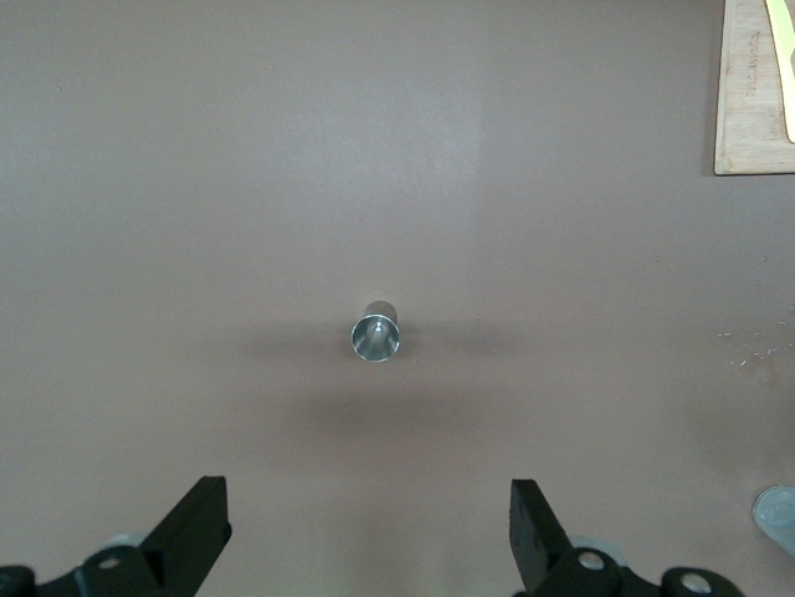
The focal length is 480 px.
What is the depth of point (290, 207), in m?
0.565
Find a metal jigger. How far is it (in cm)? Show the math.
Position in the image: (377, 335)
Edge pixels: (352, 331), (399, 331)
Size in the image = 399 - 352 = 47 px
Real size ≈ 4.8 cm
Distance from the camera = focal length · real size / size in the image = 480 · 4.8 / 47 = 49.0 cm
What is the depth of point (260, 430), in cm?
61.3
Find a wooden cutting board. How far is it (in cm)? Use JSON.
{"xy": [752, 143], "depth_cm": 54.8}
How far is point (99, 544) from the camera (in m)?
0.635
